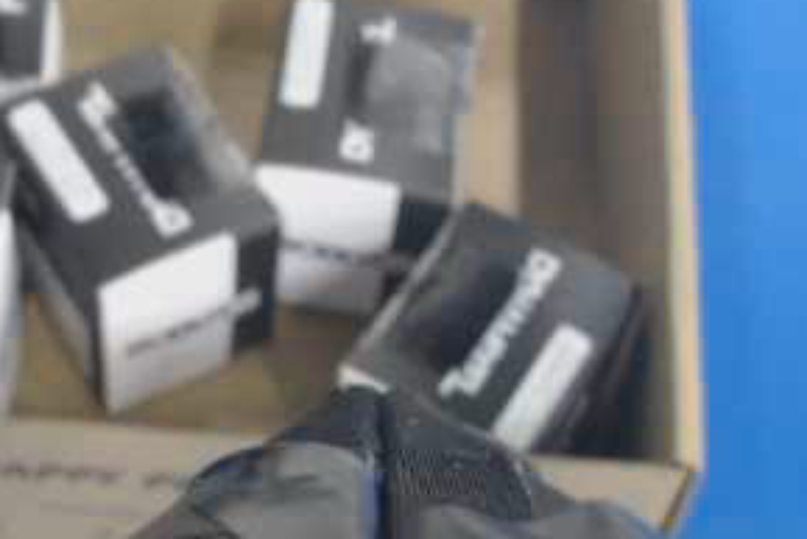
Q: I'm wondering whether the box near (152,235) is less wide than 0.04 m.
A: No.
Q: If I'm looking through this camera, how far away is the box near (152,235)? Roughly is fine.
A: 0.40 m.
